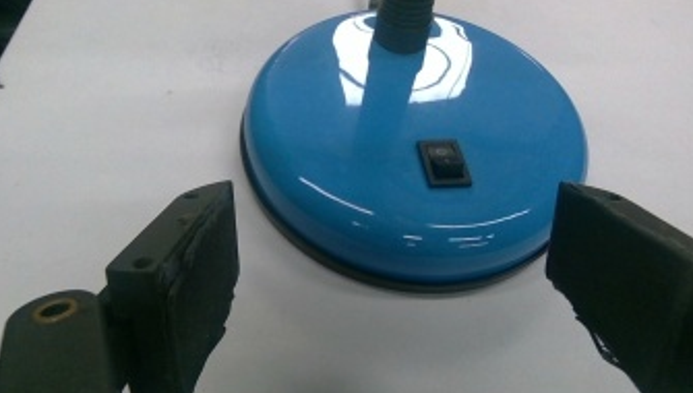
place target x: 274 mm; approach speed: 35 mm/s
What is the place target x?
274 mm

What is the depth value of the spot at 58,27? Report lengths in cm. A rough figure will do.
23

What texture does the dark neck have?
Ribbed, with horizontal ridges

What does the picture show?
A round, glossy blue base with a black switch and a dark ribbed neck sits between two dark gripper fingers.

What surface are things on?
They are on a plain, whitish surface.

